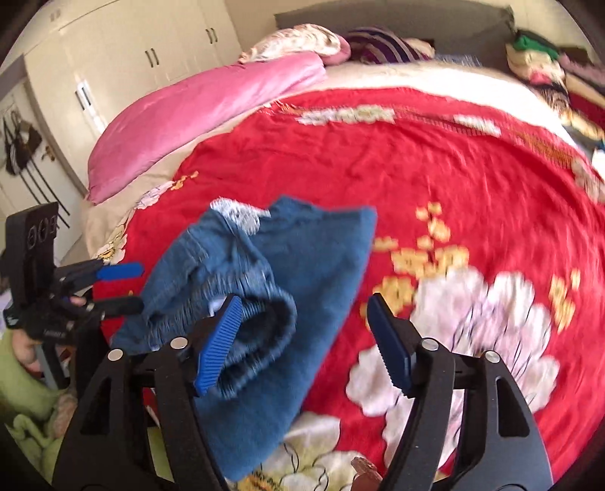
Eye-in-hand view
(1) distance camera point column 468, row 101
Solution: 397 millimetres
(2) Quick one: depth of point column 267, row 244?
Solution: 196 millimetres
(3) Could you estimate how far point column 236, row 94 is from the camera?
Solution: 651 millimetres
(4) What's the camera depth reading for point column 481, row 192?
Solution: 208 millimetres
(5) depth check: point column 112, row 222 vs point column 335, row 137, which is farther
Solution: Point column 112, row 222
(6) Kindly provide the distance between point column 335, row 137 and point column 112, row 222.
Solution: 495 millimetres
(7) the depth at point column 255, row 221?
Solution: 209 millimetres
